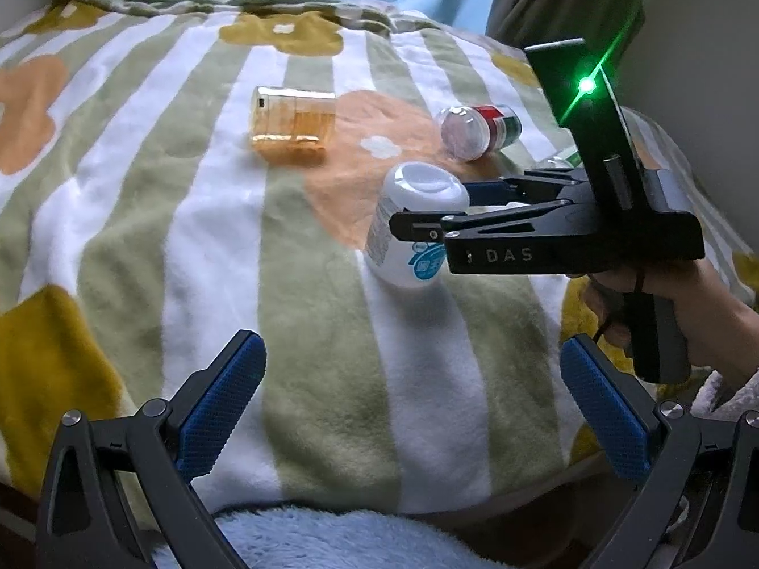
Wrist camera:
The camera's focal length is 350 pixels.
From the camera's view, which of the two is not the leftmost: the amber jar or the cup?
the cup
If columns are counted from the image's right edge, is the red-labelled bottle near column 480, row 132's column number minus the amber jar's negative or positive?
negative
